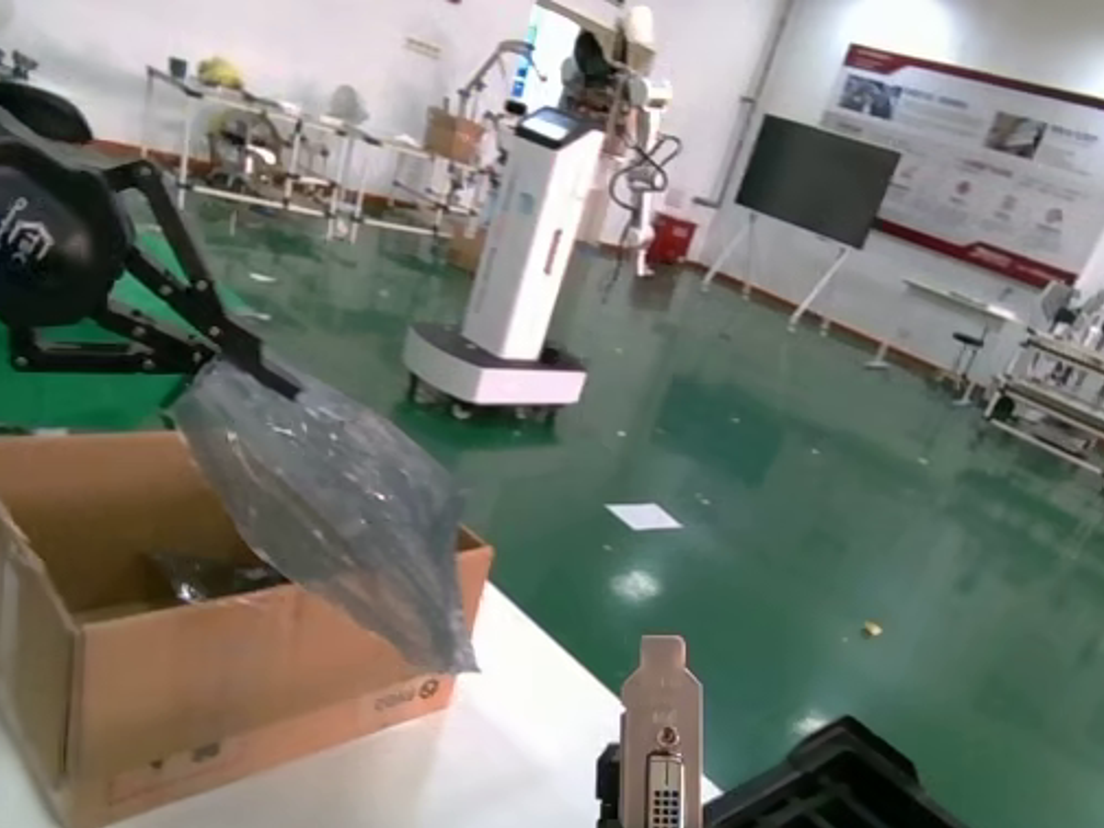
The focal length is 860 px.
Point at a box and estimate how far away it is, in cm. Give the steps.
Location: (454, 136)
Edges: (426, 127), (478, 146)
Size in the image = √((478 - 426)² + (146 - 127)²) = 55 px
Real size ≈ 37.1 cm
Depth = focal length · real size / size in the image = 860 · 37.1 / 55 = 580.1 cm
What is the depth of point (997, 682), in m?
2.87
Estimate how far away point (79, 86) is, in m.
5.00
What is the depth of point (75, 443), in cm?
65.5
